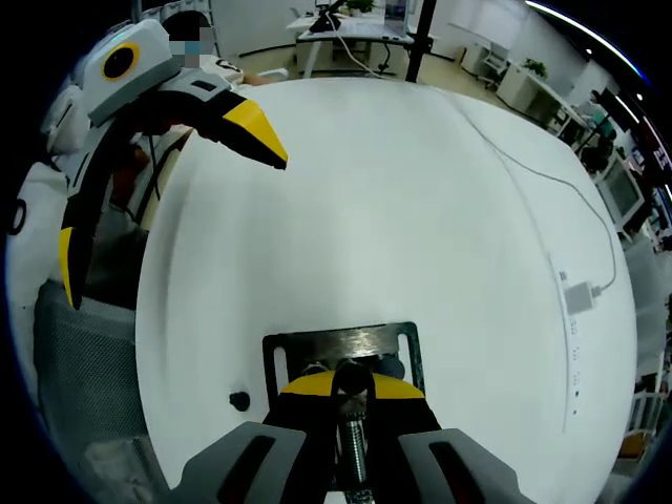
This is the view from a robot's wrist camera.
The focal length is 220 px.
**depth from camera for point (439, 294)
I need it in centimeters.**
Approximately 20.7 cm.

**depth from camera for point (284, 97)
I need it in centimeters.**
Approximately 32.0 cm.

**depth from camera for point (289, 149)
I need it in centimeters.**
Approximately 26.3 cm.

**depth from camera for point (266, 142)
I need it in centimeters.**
Approximately 9.5 cm.

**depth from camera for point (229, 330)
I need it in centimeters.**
Approximately 18.2 cm.

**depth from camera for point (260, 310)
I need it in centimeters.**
Approximately 19.1 cm.

